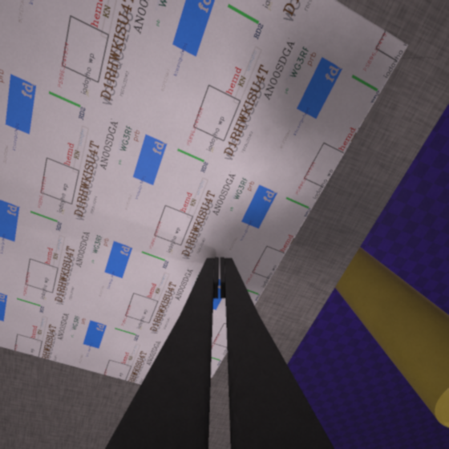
Which is closer to the hand's fingertips, the spot at pixel (34, 418) or the box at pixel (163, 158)? Answer: The box.
How far does the hand need to go straight ahead to be even with the spot at pixel (413, 153)? Answer: 63 mm.
How far across, left or right, is the spot at pixel (14, 123) from the jaws? Answer: 84 mm left.
Could you estimate how far the spot at pixel (14, 123) is from the camera? Answer: 94 mm.
Compute the x-y correction (end-effector frame, no approach) needed to point the gripper at the spot at pixel (413, 153). Answer: 134 mm right; 48 mm up.
Looking through the gripper camera, what's the vertical distance between the gripper's aim line and the spot at pixel (14, 123)? Answer: 65 mm up.
